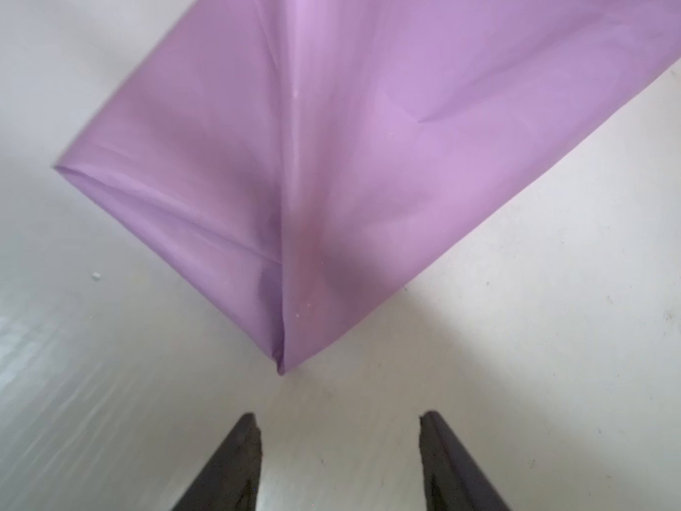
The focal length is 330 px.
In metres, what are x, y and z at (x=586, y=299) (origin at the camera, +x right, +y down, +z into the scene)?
(0.156, 0.026, 0.213)

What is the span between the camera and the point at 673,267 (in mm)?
264

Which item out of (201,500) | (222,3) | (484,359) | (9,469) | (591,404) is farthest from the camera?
(591,404)

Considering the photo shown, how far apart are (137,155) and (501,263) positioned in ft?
0.578

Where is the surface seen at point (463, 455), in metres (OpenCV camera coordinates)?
(0.028, 0.042, 0.078)

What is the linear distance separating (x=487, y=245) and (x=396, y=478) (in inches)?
4.48

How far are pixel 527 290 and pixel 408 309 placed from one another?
0.082 meters

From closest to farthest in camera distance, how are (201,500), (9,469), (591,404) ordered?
(201,500) < (9,469) < (591,404)

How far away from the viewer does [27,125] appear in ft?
0.334

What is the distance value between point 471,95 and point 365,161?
76 mm

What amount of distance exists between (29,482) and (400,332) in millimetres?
132

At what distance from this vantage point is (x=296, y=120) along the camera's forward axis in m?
0.137

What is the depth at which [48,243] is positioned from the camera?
10.3 cm

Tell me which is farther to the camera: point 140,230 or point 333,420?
point 333,420

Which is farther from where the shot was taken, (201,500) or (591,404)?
(591,404)

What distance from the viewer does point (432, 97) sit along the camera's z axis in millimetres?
163

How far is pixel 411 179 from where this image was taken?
0.516ft

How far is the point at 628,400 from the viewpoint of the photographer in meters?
0.224

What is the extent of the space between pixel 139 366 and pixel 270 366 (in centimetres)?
4.4

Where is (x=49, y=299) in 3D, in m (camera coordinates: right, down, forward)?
(-0.088, 0.012, 0.103)

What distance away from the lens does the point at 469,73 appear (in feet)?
0.574

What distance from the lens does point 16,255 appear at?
100mm
